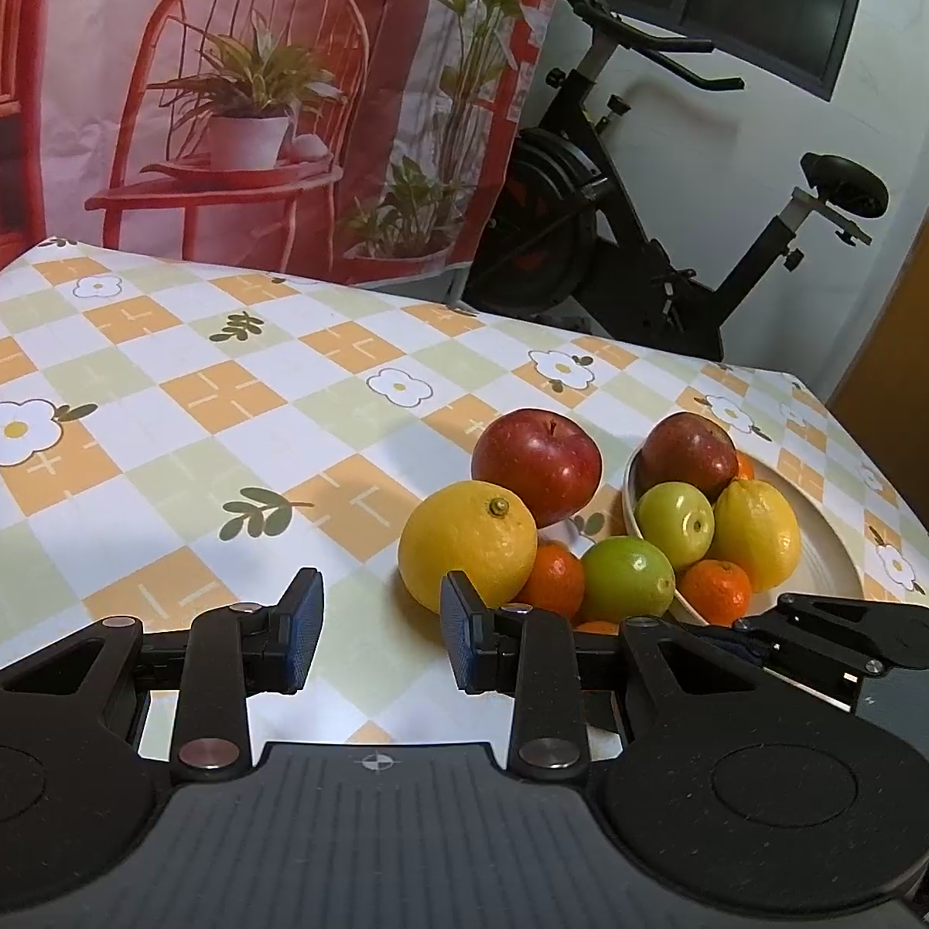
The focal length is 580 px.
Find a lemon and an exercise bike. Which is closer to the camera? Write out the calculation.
Lemon: at (478, 529), depth ≈ 21.0 cm
Exercise bike: at (543, 253), depth ≈ 134.6 cm
Comparison: 21.0 < 134.6
Answer: lemon
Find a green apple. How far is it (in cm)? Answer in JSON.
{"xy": [671, 515], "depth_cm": 26.6}
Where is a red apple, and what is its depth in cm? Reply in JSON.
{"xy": [534, 452], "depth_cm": 26.0}
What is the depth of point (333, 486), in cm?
29.4
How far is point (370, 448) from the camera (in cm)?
32.2
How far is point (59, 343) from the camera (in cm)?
33.5
